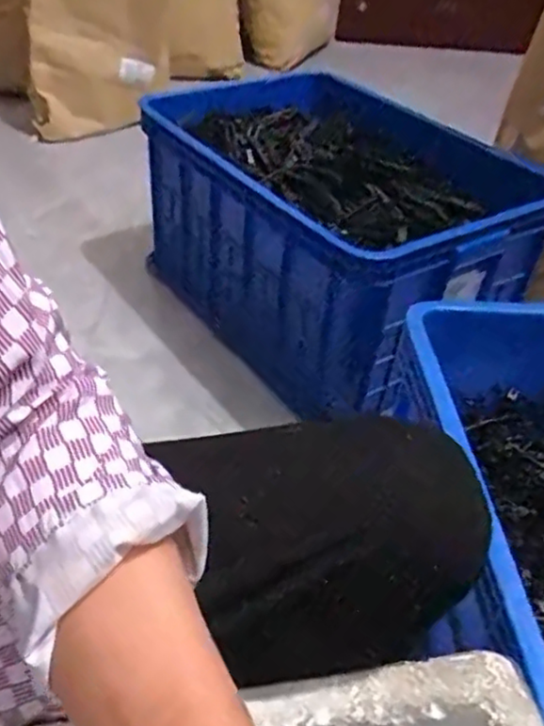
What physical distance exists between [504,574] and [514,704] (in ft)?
0.42

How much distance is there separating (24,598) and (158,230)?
0.99m

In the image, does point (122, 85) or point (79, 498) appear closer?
point (79, 498)

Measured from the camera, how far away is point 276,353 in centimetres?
102.5

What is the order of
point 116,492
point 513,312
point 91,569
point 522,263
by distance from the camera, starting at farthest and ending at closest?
1. point 522,263
2. point 513,312
3. point 116,492
4. point 91,569

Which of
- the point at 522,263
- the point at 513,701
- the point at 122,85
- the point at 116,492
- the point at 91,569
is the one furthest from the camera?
the point at 122,85

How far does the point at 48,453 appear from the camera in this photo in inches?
11.29

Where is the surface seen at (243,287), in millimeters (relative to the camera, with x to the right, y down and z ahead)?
(-45, -114, 1041)

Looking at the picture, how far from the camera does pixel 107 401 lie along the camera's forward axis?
319 mm

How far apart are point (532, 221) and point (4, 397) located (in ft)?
2.61

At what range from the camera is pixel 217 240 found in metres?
1.03

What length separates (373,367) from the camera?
0.86 metres

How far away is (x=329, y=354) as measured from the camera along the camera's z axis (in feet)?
3.05

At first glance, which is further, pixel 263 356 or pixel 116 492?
pixel 263 356

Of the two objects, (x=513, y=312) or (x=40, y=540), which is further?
(x=513, y=312)

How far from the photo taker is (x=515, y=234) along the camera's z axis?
909mm

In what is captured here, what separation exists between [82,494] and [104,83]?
1.50 meters

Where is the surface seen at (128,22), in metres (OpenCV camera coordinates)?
(-0.320, -0.752, 1.532)

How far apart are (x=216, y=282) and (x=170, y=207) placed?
0.16 m

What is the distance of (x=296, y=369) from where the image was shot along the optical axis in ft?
3.23

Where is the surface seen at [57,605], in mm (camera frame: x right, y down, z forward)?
(-81, 92, 247)

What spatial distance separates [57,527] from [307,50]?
2025 mm

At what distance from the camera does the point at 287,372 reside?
1.01m
